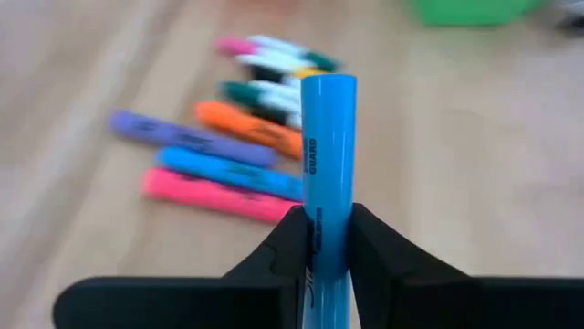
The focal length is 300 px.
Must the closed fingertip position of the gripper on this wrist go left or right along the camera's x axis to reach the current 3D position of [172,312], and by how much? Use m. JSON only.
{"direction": "left", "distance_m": 0.026}

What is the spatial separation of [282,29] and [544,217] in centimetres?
29.4

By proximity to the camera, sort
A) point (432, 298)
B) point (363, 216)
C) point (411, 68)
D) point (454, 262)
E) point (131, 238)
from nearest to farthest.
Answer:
point (432, 298), point (363, 216), point (131, 238), point (454, 262), point (411, 68)

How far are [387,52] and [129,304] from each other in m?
0.330

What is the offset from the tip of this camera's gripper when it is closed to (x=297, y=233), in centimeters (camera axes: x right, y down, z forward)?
(-1.0, 0.0, -3.0)

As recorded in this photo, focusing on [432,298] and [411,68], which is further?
[411,68]

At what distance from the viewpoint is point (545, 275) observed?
0.224m

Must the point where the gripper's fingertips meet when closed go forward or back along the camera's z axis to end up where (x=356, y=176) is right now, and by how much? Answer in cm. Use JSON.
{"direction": "forward", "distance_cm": 12.6}

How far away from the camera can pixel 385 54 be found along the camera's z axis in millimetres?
309

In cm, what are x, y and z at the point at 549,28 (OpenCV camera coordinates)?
(34.0, -18.2, 38.7)

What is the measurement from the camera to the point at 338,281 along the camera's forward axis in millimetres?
93

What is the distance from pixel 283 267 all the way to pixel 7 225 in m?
0.208

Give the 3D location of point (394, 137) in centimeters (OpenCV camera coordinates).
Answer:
(9.0, -2.5, 26.0)

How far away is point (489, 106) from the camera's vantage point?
300mm

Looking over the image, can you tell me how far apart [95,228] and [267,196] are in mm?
111

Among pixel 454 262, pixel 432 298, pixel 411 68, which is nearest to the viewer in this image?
pixel 432 298

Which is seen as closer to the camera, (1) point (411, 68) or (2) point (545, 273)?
(2) point (545, 273)

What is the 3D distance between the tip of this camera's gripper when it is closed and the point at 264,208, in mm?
94

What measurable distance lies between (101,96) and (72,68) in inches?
1.48

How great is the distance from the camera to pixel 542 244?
236 mm

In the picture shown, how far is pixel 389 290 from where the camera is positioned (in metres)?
0.062

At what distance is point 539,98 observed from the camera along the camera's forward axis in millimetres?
320

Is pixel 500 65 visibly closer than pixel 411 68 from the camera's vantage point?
No

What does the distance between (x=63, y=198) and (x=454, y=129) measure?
320 mm

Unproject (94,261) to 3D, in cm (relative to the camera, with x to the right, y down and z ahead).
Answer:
(-12.0, 5.8, 17.7)

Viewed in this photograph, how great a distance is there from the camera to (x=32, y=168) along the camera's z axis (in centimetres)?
19.5

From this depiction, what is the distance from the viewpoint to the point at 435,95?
0.293m
